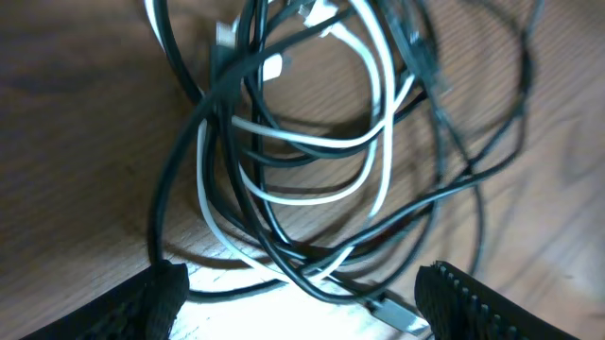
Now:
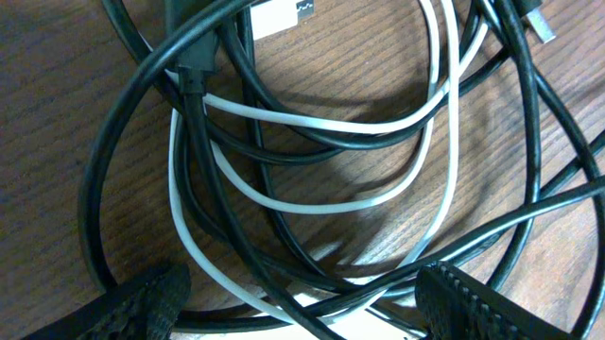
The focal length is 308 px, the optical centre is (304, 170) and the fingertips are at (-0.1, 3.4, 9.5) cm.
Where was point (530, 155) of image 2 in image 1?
[437, 167]
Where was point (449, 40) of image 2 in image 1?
[386, 85]
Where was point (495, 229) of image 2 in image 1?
[415, 205]
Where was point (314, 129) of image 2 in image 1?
[300, 143]
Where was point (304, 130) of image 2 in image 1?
[294, 143]
